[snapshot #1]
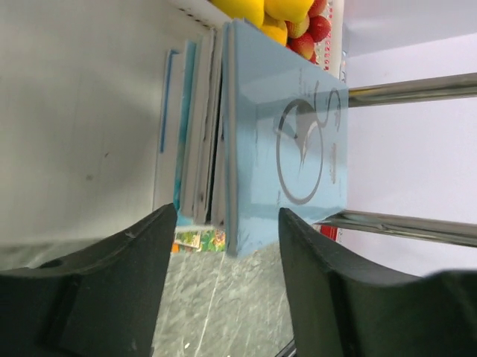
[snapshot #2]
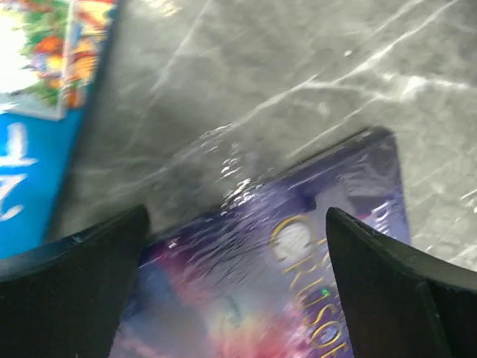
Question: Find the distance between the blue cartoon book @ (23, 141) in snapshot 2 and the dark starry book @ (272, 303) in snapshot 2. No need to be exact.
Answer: In the real scene, the blue cartoon book @ (23, 141) in snapshot 2 and the dark starry book @ (272, 303) in snapshot 2 are separated by 14 centimeters, point to point.

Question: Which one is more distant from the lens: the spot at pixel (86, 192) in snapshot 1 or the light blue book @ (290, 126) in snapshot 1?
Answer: Of the spot at pixel (86, 192) in snapshot 1 and the light blue book @ (290, 126) in snapshot 1, the one sitting further away is the light blue book @ (290, 126) in snapshot 1.

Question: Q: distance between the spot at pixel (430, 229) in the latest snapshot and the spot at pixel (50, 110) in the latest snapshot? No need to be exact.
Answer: In the real scene, the spot at pixel (430, 229) in the latest snapshot and the spot at pixel (50, 110) in the latest snapshot are separated by 24 centimeters, point to point.

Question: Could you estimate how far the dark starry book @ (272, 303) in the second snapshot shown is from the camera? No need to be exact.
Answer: The dark starry book @ (272, 303) in the second snapshot shown is at a depth of 17 centimeters.

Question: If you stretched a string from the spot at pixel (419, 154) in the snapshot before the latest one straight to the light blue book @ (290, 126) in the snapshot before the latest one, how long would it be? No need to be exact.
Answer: Measured in 3D, the distance from the spot at pixel (419, 154) in the snapshot before the latest one to the light blue book @ (290, 126) in the snapshot before the latest one is 61 centimeters.

